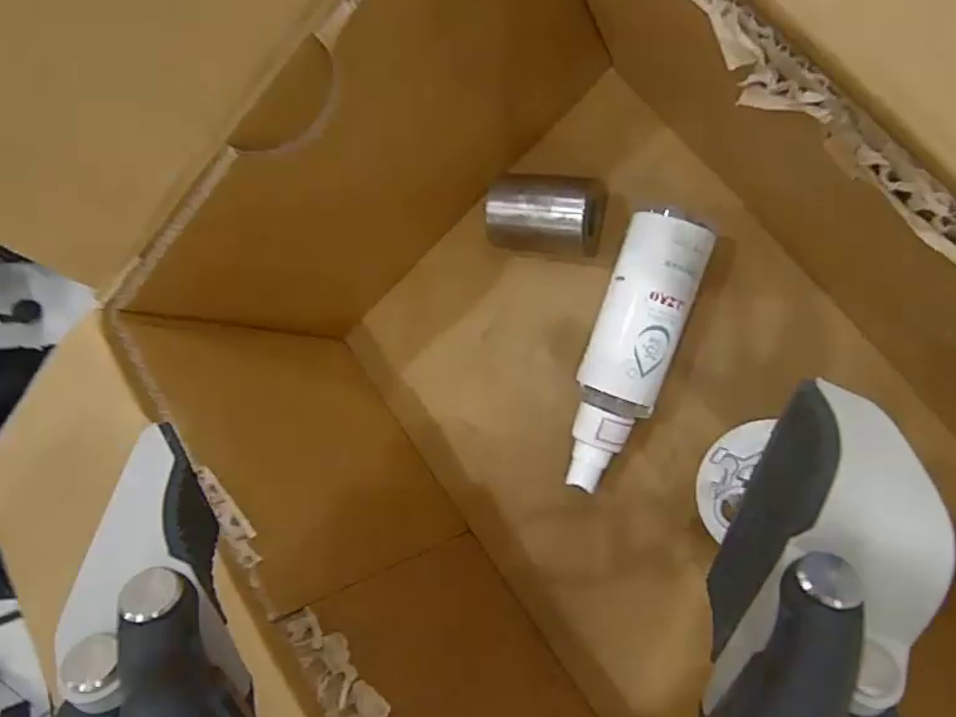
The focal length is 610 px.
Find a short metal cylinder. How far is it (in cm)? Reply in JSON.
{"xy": [542, 216], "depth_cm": 30.0}
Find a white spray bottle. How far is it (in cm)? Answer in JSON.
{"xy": [641, 323], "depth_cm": 26.9}
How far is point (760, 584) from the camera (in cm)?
8.4
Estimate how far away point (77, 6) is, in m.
0.170
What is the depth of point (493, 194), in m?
0.311
